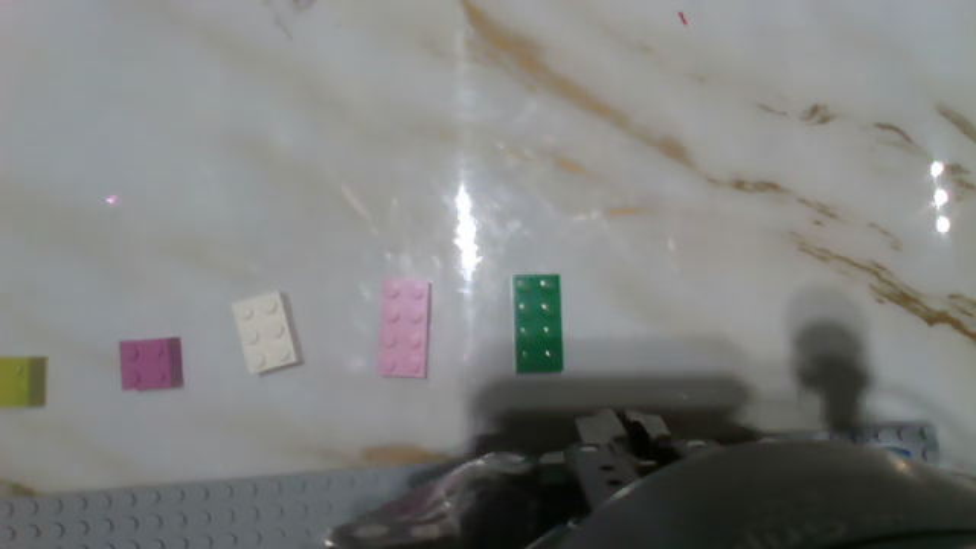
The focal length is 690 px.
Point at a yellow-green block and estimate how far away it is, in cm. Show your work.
Pixel: (23, 380)
Edges: (23, 357), (23, 407)
Size in pixels = 407 - 357 = 50 px
True size ≈ 1.6 cm
Depth = focal length × true size / size in pixels = 690 × 1.6 / 50 = 22.1 cm
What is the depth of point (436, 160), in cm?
23.6
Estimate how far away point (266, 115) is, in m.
0.235
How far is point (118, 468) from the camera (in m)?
0.222
